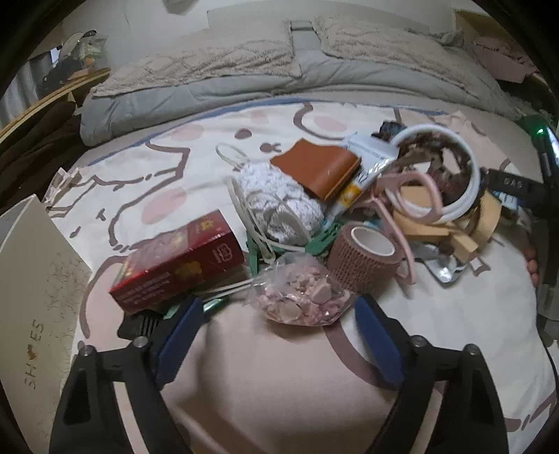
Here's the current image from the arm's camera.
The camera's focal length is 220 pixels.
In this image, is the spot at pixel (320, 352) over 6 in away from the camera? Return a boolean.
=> False
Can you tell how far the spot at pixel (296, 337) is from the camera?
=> Roughly 4.5 in.
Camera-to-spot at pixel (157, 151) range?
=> Roughly 11.1 in.
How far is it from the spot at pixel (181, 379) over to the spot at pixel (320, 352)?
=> Roughly 3.4 in.
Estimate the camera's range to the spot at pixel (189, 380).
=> Roughly 3.9 in.
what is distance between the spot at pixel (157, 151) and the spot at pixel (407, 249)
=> Roughly 13.8 in.
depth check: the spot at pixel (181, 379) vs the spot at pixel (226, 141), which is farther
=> The spot at pixel (226, 141).
